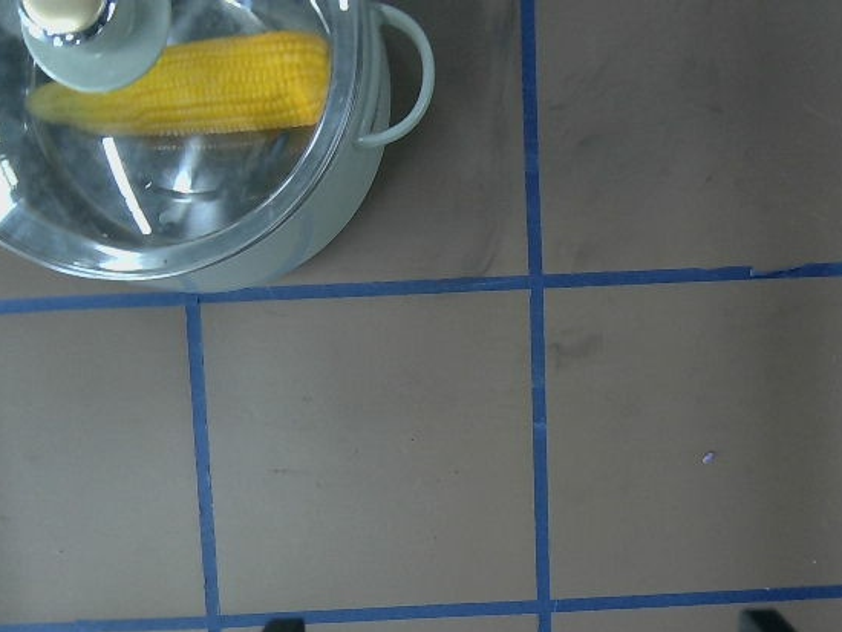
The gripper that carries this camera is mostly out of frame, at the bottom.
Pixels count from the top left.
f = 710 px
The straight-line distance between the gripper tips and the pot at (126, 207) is 373 millimeters.
